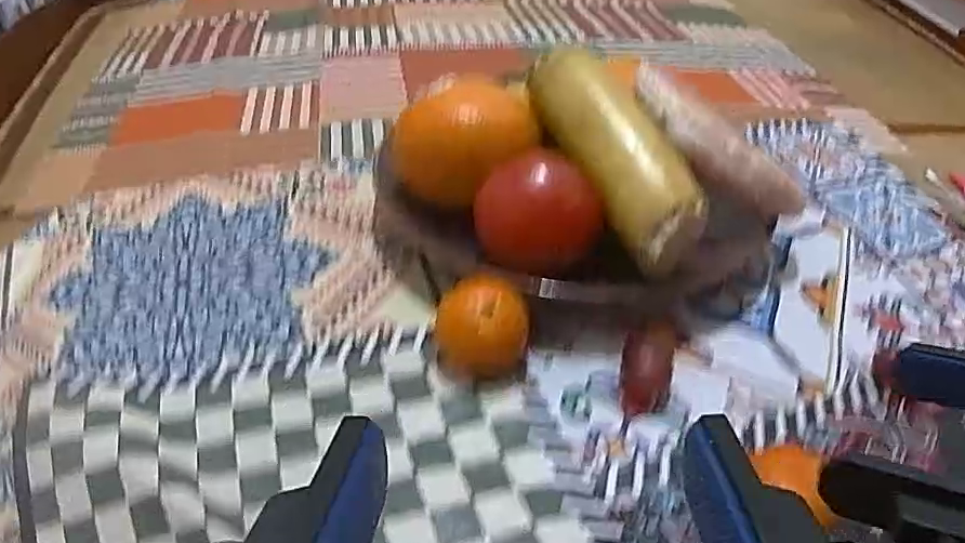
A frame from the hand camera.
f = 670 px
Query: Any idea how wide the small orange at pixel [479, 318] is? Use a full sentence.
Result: The true width of the small orange at pixel [479, 318] is 3.3 centimeters.
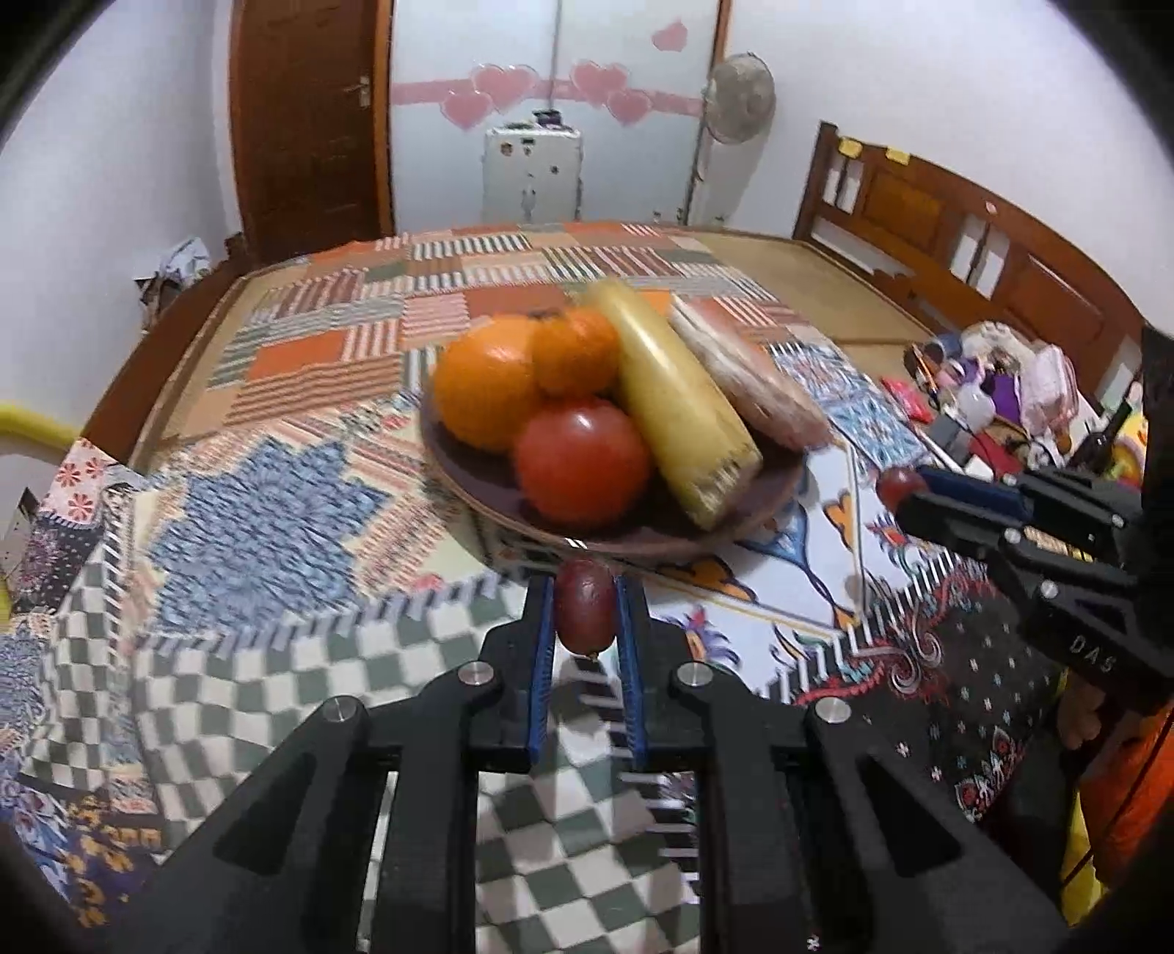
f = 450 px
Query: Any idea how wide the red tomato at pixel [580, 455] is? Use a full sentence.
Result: The true width of the red tomato at pixel [580, 455] is 4.7 centimeters.
